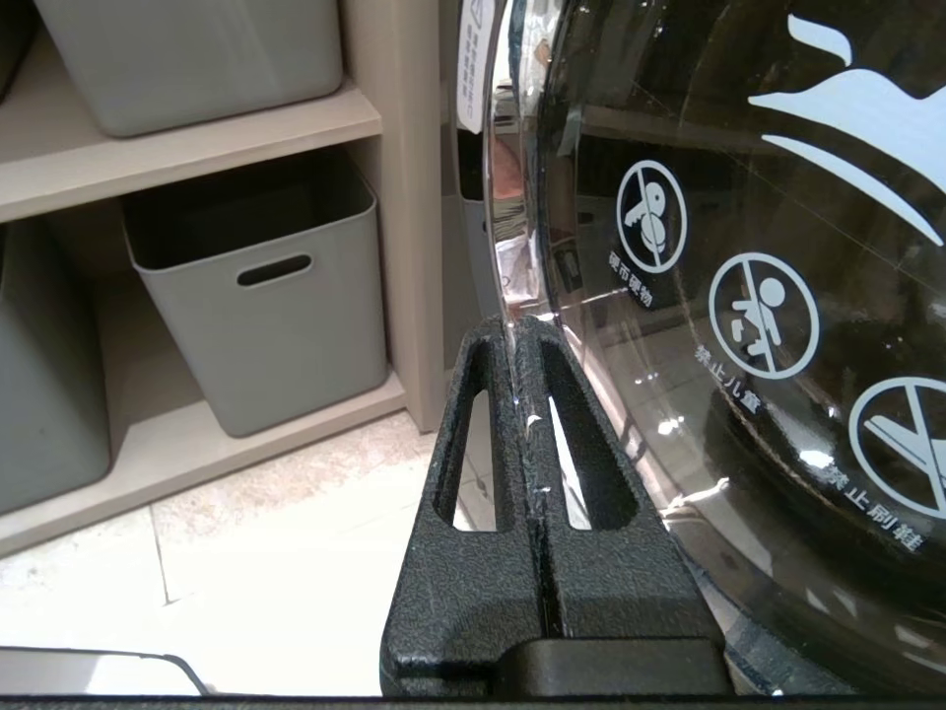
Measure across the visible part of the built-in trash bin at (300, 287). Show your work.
True size ≈ 23.3 cm
Endpoints: (165, 319), (378, 270)
Size in the image = √((378 − 165)² + (319 − 270)²) = 219 px
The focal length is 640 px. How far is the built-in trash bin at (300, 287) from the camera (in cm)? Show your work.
Distance = focal length × true size ÷ size in the image = 640 × 23.3 ÷ 219 = 68.1 cm
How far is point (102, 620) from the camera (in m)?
0.715
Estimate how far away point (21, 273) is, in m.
0.649
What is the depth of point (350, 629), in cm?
71.3
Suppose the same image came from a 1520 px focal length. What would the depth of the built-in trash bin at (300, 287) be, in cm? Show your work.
Distance = focal length × true size ÷ size in the image = 1520 × 23.3 ÷ 219 = 161.7 cm
